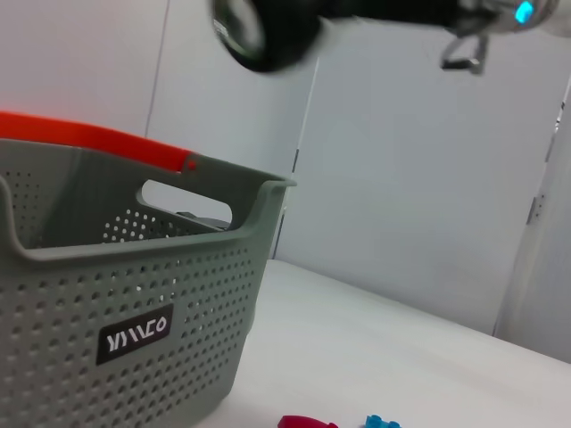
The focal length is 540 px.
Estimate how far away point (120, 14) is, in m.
0.560
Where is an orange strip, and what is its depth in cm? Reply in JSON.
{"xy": [16, 127], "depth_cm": 48.4}
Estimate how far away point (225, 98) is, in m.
0.754
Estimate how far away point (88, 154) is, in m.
0.543
